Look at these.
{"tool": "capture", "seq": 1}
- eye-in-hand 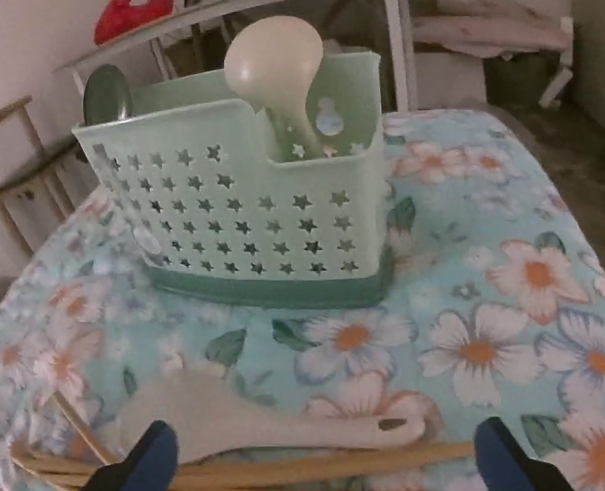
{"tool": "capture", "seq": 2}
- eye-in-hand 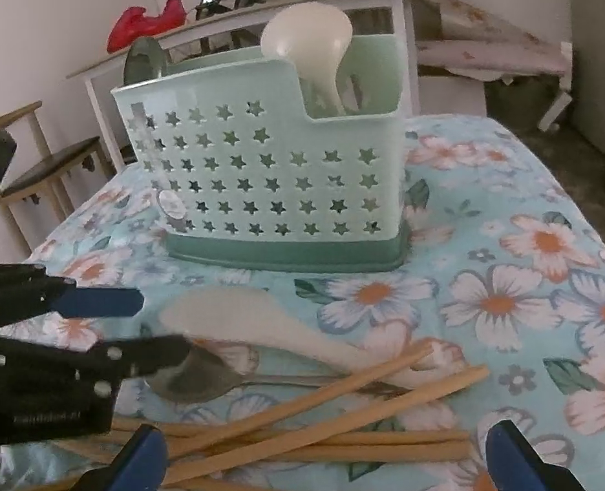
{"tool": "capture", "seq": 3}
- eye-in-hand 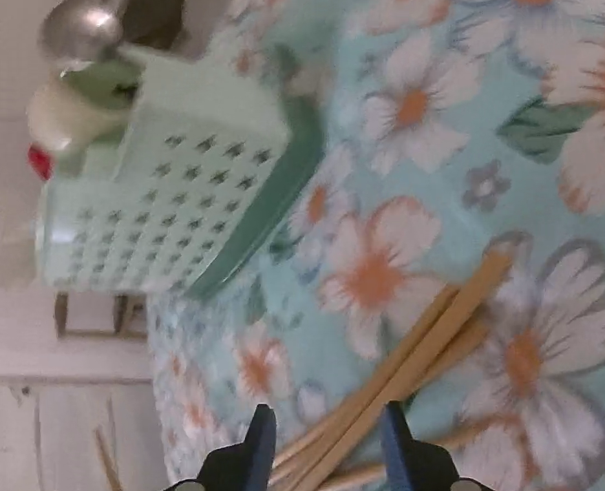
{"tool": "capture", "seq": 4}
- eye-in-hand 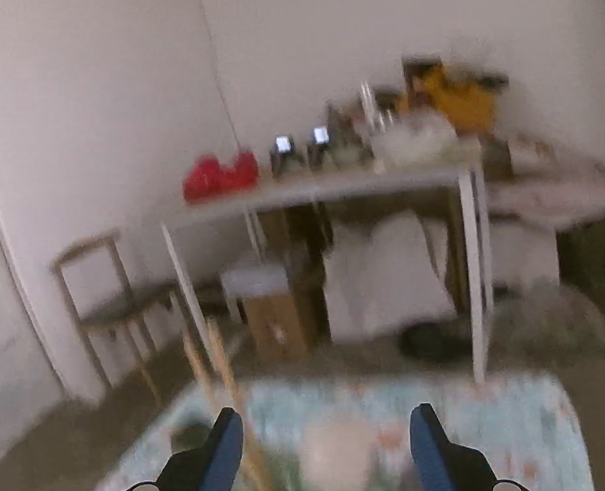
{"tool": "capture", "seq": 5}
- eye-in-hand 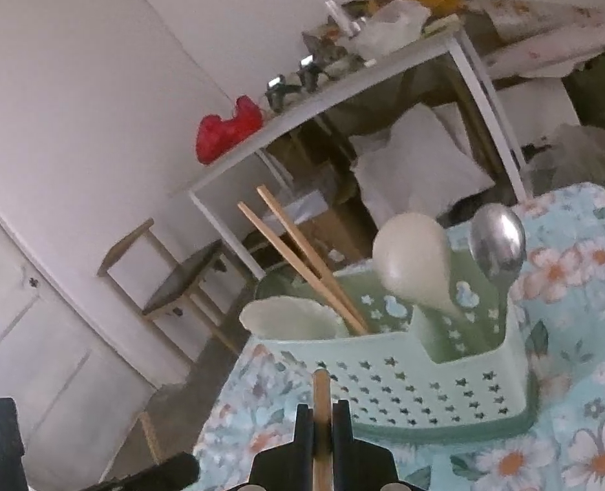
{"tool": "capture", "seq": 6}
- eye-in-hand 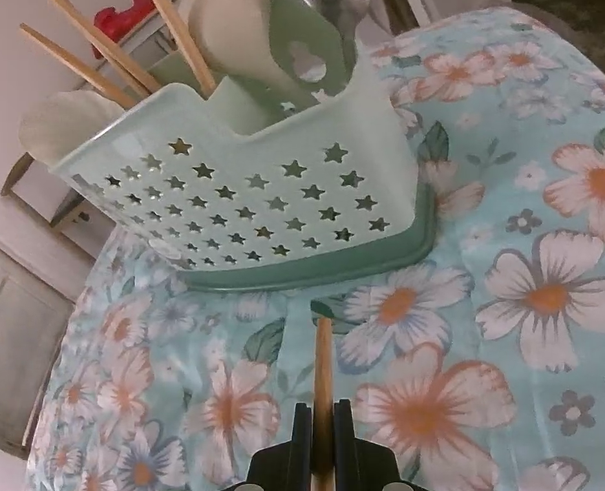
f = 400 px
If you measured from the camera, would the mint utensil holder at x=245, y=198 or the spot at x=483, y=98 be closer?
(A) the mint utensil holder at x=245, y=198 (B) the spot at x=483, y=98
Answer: (A) the mint utensil holder at x=245, y=198
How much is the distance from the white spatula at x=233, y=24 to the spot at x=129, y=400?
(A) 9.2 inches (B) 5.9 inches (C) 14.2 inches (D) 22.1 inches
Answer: (A) 9.2 inches
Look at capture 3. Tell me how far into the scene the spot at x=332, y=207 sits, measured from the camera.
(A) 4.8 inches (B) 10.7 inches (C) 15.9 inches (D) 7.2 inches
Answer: (D) 7.2 inches
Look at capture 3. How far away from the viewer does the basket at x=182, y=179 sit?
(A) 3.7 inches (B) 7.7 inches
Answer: (B) 7.7 inches
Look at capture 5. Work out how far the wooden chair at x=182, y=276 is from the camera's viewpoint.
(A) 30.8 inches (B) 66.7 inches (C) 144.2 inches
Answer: (B) 66.7 inches
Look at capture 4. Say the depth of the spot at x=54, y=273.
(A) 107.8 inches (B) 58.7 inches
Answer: (B) 58.7 inches
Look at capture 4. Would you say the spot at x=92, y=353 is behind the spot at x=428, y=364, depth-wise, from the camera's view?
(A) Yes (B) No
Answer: (A) Yes
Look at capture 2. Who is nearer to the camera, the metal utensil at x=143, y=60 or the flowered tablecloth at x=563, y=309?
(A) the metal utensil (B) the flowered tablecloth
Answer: (B) the flowered tablecloth
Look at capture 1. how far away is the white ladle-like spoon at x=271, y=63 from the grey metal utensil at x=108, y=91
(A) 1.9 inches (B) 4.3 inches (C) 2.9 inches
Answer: (B) 4.3 inches
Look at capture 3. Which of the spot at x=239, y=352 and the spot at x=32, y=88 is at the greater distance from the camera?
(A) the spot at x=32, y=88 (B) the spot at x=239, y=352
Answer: (A) the spot at x=32, y=88
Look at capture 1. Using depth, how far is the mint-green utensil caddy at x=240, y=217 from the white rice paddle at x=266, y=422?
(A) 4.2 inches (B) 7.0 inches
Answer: (A) 4.2 inches
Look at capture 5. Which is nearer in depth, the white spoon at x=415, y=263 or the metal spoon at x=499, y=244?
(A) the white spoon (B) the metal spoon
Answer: (B) the metal spoon
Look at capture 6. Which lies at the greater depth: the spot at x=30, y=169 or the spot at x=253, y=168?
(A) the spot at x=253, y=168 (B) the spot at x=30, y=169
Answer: (B) the spot at x=30, y=169
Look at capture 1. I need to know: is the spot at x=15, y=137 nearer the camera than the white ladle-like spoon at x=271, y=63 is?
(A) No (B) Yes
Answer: (A) No
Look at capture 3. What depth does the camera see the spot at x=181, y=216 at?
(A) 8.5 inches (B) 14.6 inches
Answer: (A) 8.5 inches
